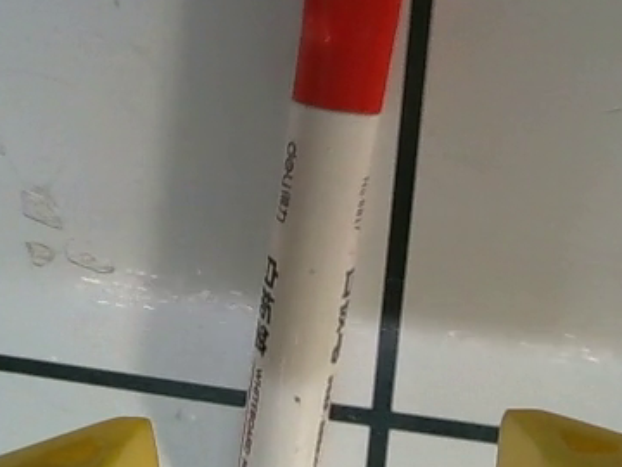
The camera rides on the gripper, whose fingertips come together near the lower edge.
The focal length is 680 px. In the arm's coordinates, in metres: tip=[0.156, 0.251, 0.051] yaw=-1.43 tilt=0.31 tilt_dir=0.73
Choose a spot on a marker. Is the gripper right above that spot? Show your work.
Marker: pixel (311, 298)
Where the gripper would land: (359, 330)
Error right in the picture ≈ -0.006 m
Error up in the picture ≈ 0.012 m
Picture right, in the arm's axes = (cos(yaw), sin(yaw)) = (cos(-1.43), sin(-1.43)) = (0.140, -0.990)
Picture up, in the arm's axes = (-sin(yaw), cos(yaw)) = (0.990, 0.140)
Move = error right × picture right + error up × picture up = -0.006 × (0.140, -0.990) + 0.012 × (0.990, 0.140) = (0.011, 0.008) m
Target = tip + move = (0.156, 0.251) + (0.011, 0.008) = (0.167, 0.259) m
Distance to move = √(0.011² + 0.008²) = 0.014 m
Lined up (within 0.02 m)? 0.014 < 0.02, so yes
